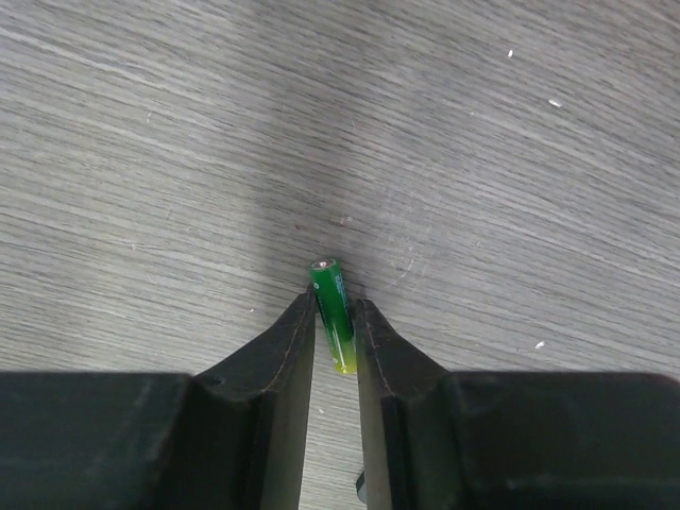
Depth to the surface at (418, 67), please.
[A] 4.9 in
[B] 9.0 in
[A]
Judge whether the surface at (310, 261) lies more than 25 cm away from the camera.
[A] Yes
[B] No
[B]
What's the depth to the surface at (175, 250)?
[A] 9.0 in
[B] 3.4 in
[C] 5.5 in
[C]
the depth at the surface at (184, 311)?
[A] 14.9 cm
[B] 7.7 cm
[A]
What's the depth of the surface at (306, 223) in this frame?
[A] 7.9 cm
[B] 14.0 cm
[B]
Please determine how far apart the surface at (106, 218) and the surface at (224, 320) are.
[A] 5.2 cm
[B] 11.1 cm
[A]
